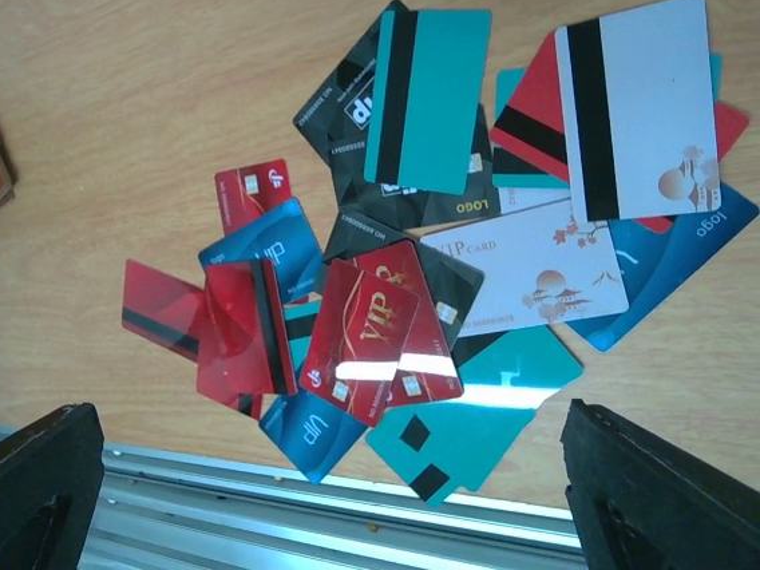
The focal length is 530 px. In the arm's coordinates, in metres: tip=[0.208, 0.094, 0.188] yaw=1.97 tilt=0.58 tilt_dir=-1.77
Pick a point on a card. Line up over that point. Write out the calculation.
Card: pixel (431, 55)
Spot straight below the gripper: (509, 271)
Error right in the picture ≈ -0.041 m
Error up in the picture ≈ 0.102 m
Picture right, in the arm's axes = (cos(yaw), sin(yaw)) = (cos(1.97), sin(1.97)) = (-0.389, 0.921)
Picture up, in the arm's axes = (-sin(yaw), cos(yaw)) = (-0.921, -0.389)
Move = error right × picture right + error up × picture up = -0.041 × (-0.389, 0.921) + 0.102 × (-0.921, -0.389) = (-0.078, -0.077) m
Target = tip + move = (0.208, 0.094) + (-0.078, -0.077) = (0.130, 0.017) m
Length of the move = √((-0.078)² + (-0.077)²) = 0.110 m
Lined up before moving (within 0.02 m)? 0.110 ≥ 0.02, so no
